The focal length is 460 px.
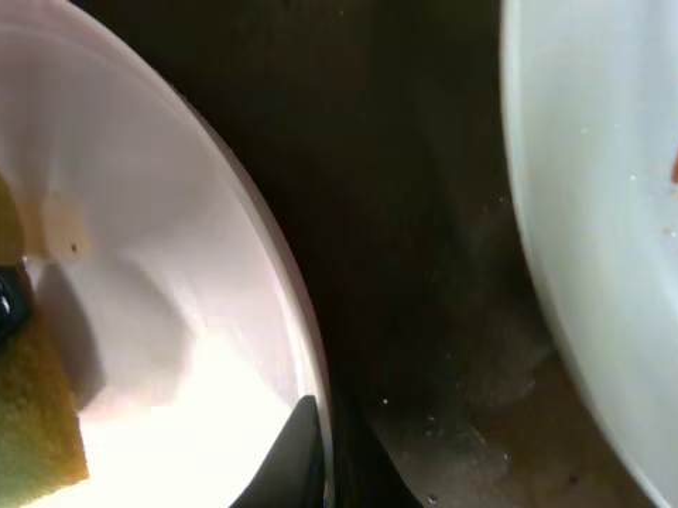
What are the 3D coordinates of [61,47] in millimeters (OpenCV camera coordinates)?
(-64, -48, 103)

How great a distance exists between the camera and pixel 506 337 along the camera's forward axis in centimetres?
8.8

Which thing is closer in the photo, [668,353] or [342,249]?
[668,353]

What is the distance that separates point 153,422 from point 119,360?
0.02 metres

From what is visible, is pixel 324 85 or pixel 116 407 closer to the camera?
pixel 324 85

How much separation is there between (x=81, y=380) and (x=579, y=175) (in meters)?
0.13

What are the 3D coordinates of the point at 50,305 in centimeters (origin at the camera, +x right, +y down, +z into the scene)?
(-7.8, 1.4, 12.1)

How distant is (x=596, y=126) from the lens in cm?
7.0

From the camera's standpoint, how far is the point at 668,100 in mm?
68

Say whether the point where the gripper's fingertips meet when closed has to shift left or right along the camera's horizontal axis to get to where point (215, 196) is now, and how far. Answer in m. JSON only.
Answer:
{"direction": "left", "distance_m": 0.024}

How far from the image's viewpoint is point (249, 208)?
0.317 ft

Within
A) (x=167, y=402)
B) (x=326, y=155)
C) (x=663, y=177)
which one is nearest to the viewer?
(x=663, y=177)

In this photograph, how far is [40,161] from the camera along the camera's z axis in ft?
0.37

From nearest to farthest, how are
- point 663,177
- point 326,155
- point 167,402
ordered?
point 663,177
point 326,155
point 167,402

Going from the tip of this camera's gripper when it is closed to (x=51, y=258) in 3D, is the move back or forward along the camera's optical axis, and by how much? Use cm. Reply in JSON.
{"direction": "forward", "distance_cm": 2.2}

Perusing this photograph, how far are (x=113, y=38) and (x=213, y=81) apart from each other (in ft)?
0.08

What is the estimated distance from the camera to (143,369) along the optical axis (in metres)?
0.12

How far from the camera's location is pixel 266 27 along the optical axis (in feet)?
0.30

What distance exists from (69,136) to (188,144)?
34 mm

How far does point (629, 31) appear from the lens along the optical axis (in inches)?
2.60

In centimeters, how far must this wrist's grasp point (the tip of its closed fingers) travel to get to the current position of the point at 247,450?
2.8

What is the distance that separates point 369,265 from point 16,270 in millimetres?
84

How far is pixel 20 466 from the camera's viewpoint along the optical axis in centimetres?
10.7

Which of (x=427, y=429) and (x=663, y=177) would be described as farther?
(x=427, y=429)

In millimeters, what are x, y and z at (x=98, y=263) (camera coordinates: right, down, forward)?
(-60, 2, 113)

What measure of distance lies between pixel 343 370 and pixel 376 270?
0.02 meters

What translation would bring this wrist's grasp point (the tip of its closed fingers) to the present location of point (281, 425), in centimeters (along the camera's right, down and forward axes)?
(-1.1, 0.5, 1.1)
